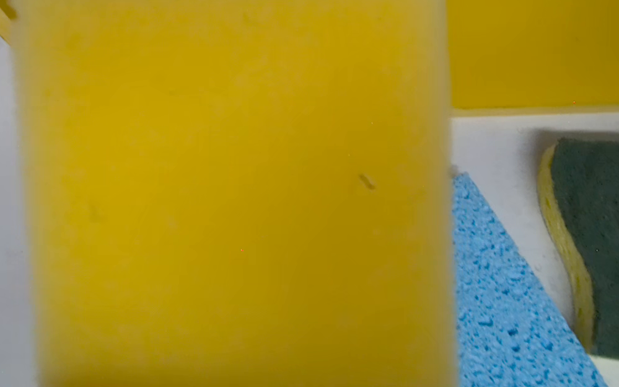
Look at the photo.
Distance of the spot at x=477, y=353 from the lens? [mm] approximately 238 mm
Guess how far the spot at x=583, y=352 is from the lens. [mm] approximately 242 mm
Compare the depth of the spot at x=470, y=281 and the spot at x=113, y=355. Which is farther? the spot at x=470, y=281
